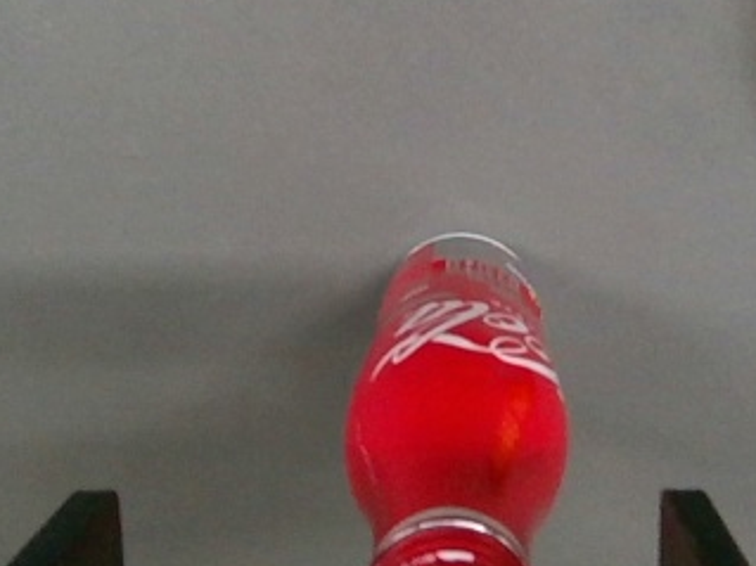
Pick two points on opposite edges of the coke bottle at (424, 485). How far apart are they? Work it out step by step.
Actual span ~ 4.1 cm
Edges: (351, 485), (558, 485)
Apparent span = 558 - 351 = 207 px
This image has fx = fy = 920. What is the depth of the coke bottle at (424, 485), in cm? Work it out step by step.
Distance = focal length * actual span / apparent span = 920 * 4.1 / 207 = 18.2 cm
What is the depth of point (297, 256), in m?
0.309
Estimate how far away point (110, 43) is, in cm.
29.9
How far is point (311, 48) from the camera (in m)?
0.298
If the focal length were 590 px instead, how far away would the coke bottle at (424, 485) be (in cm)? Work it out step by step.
Distance = focal length * actual span / apparent span = 590 * 4.1 / 207 = 11.7 cm
